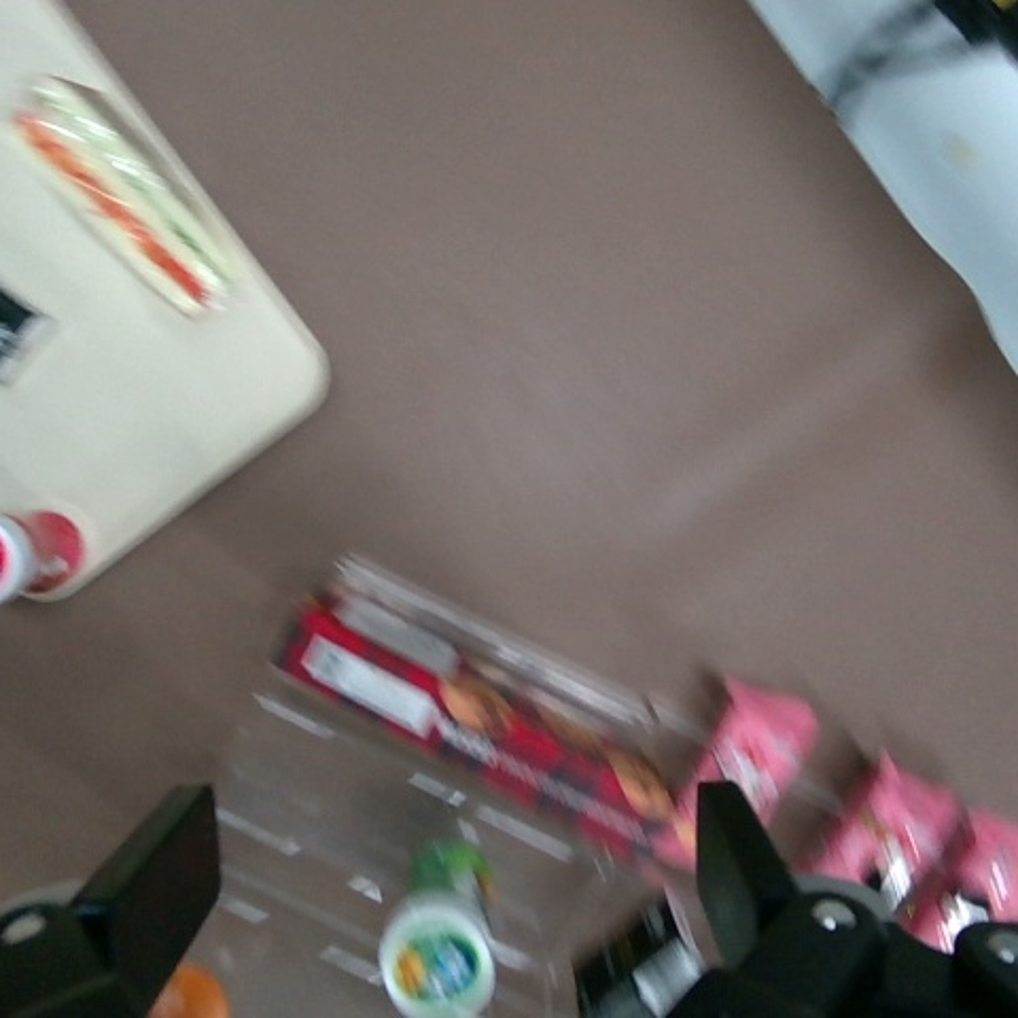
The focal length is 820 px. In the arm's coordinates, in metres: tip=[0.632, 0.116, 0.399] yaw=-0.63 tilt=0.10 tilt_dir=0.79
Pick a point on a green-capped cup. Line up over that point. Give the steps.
Green-capped cup: at (437, 955)
Spot straight below the gripper: (497, 572)
Gap right in the picture ≈ -0.030 m
Gap up in the picture ≈ -0.171 m
Picture right, in the arm's axes = (cos(yaw), sin(yaw)) = (cos(-0.63), sin(-0.63)) = (0.808, -0.589)
Picture up, in the arm's axes = (-sin(yaw), cos(yaw)) = (0.589, 0.808)
Move = gap right × picture right + gap up × picture up = -0.030 × (0.808, -0.589) + (-0.171) × (0.589, 0.808) = (-0.125, -0.120) m
Goal = tip + move = (0.632, 0.116) + (-0.125, -0.120) = (0.507, -0.004) m
Distance to move = √((-0.125)² + (-0.120)²) = 0.173 m
Lined up to begin with (within 0.02 m)? 0.173 ≥ 0.02, so no
